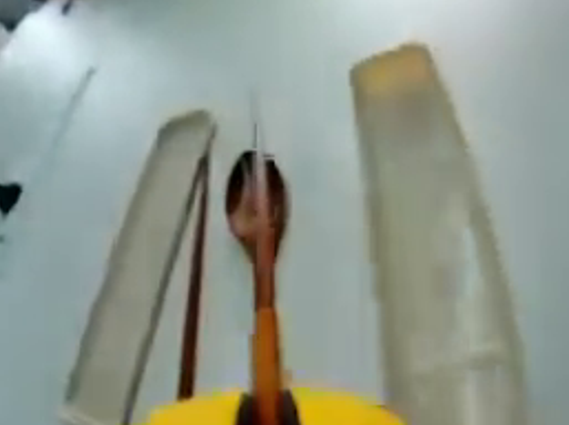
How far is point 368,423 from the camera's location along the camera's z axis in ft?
0.296

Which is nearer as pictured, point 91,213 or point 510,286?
point 510,286

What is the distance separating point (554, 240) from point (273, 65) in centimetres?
24.9

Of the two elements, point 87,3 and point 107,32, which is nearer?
point 107,32

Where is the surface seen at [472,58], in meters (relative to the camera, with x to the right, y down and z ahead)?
(0.118, -0.094, 0.260)

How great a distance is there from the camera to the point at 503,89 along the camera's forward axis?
0.781 ft

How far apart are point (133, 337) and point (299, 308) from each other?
110 mm

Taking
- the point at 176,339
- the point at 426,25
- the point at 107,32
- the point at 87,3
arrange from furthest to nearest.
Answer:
the point at 87,3 → the point at 107,32 → the point at 426,25 → the point at 176,339

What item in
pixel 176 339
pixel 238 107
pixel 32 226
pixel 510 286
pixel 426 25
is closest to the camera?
pixel 510 286

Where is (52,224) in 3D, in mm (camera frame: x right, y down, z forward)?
(-210, 13, 382)

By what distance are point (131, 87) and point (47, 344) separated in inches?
10.77

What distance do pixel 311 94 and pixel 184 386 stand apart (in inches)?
8.04

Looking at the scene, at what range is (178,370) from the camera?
0.781ft

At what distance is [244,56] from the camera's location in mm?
377

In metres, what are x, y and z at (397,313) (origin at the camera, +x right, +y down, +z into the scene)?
(0.051, 0.046, 0.202)

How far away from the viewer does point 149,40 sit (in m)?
0.499

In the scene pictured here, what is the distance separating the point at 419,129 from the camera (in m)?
0.251

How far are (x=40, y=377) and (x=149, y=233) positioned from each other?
0.135 m

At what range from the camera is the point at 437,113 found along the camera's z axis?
0.251 m

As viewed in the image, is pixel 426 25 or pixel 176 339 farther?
pixel 426 25

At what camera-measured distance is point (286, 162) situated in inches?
11.28

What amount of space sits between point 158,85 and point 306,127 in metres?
0.200

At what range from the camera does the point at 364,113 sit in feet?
0.908
